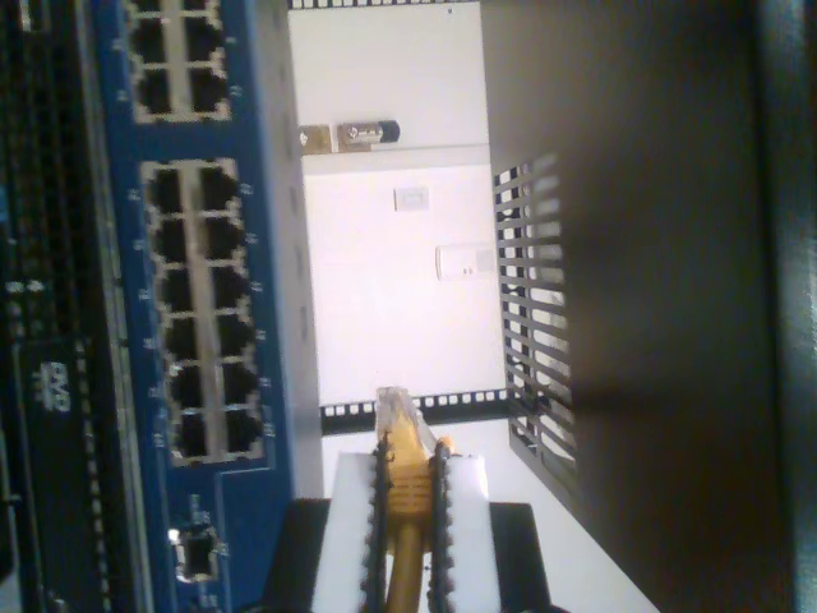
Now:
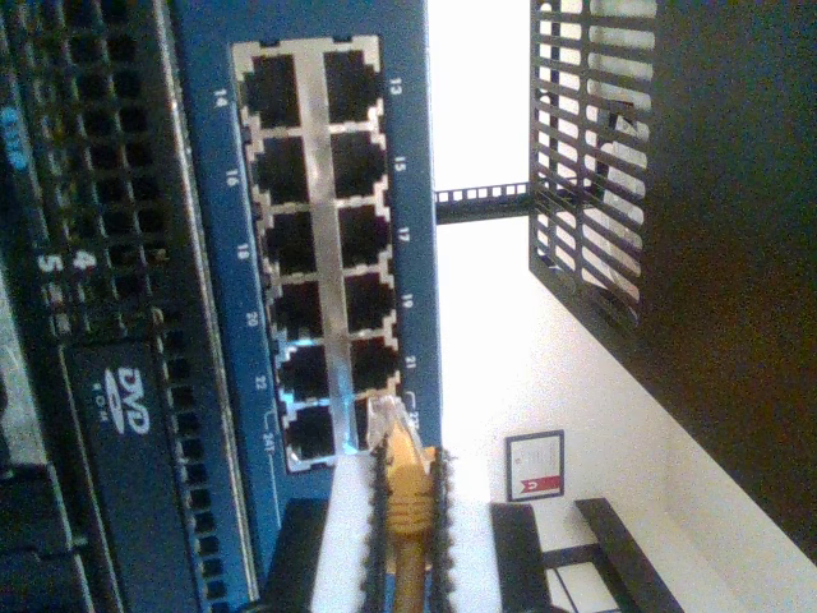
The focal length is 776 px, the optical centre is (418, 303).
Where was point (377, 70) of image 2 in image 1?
[232, 178]
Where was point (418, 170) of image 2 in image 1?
[266, 244]
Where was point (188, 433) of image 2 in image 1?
[96, 414]
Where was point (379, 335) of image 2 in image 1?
[241, 360]
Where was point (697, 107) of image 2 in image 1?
[586, 269]
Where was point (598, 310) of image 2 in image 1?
[554, 469]
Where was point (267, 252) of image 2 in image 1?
[160, 296]
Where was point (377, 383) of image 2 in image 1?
[238, 399]
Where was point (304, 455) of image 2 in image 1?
[187, 453]
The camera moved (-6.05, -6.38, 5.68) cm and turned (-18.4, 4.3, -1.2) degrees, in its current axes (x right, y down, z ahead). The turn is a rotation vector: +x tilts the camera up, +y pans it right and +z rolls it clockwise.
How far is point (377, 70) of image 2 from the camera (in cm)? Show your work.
In image 1: (232, 178)
Lens distortion: small
Corrected for the turn = (232, 178) rotated by (18.4, -4.3, 1.2) degrees = (149, -114)
Shift in x = 149 - 377 = -228 px
Pixels from centre = 149 - 418 = -269 px
Depth = (focal length × move right - pixels from centre × move ahead) / shift = (776 × (-6.05) - (-269) × 5.68) / (-228) = (-4694.8 - (-1527.92)) / (-228) = -3166.88 / (-228) = 13.9 cm
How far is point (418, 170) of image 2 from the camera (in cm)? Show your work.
In image 1: (266, 244)
Lens distortion: small
Corrected for the turn = (266, 244) rotated by (18.4, -4.3, 1.2) degrees = (193, -31)
Shift in x = 193 - 418 = -225 px
Pixels from centre = 193 - 418 = -225 px
Depth = (focal length × move right - pixels from centre × move ahead) / shift = (776 × (-6.05) - (-225) × 5.68) / (-225) = (-4694.8 - (-1278)) / (-225) = -3416.8 / (-225) = 15.2 cm
